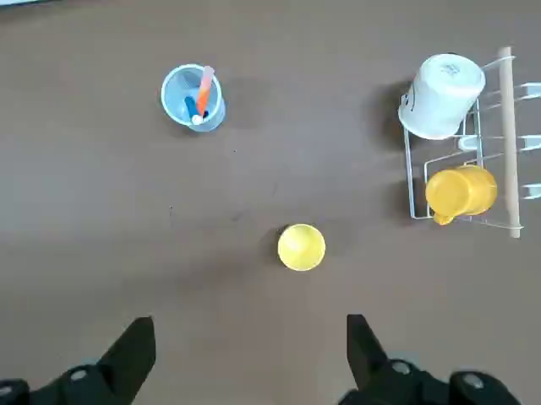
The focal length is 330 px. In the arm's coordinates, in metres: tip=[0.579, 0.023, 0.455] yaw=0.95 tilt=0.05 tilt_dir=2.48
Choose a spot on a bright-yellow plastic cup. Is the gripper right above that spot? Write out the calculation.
Bright-yellow plastic cup: at (301, 244)
Spot straight below the gripper: (267, 216)
Offset right in the picture ≈ 0.057 m
Offset up in the picture ≈ -0.039 m
Picture right, in the arm's axes = (cos(yaw), sin(yaw)) = (cos(0.95), sin(0.95)) = (0.582, 0.813)
Picture up, in the arm's axes = (-sin(yaw), cos(yaw)) = (-0.813, 0.582)
Move = offset right * picture right + offset up * picture up = 0.057 * (0.582, 0.813) + (-0.039) * (-0.813, 0.582) = (0.065, 0.024) m
New position = tip + move = (0.579, 0.023) + (0.065, 0.024) = (0.644, 0.047) m
Distance to move = sqrt(0.065^2 + 0.024^2) = 0.069 m
Lined up (within 0.02 m)? 0.069 >= 0.02, so no
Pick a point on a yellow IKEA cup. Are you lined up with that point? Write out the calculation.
Yellow IKEA cup: at (465, 190)
Spot straight below the gripper: (267, 216)
Offset right in the picture ≈ 0.267 m
Offset up in the picture ≈ 0.051 m
Picture right, in the arm's axes = (cos(yaw), sin(yaw)) = (cos(0.95), sin(0.95)) = (0.582, 0.813)
Picture up, in the arm's axes = (-sin(yaw), cos(yaw)) = (-0.813, 0.582)
Move = offset right * picture right + offset up * picture up = 0.267 * (0.582, 0.813) + 0.051 * (-0.813, 0.582) = (0.114, 0.247) m
New position = tip + move = (0.579, 0.023) + (0.114, 0.247) = (0.693, 0.270) m
Distance to move = sqrt(0.114^2 + 0.247^2) = 0.272 m
Lined up (within 0.02 m)? 0.272 >= 0.02, so no
